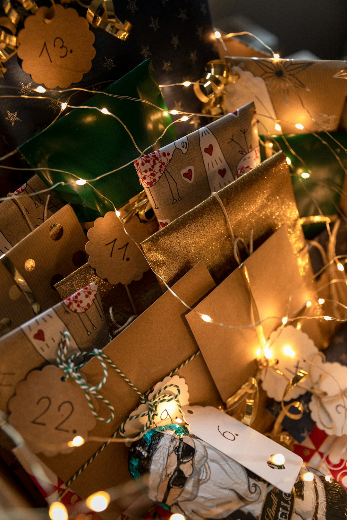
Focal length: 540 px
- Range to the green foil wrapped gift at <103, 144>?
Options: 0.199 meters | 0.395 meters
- 0.395 meters
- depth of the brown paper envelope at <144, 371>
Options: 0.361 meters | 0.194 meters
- 0.361 meters
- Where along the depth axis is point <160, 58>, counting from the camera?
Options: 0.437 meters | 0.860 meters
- 0.437 meters
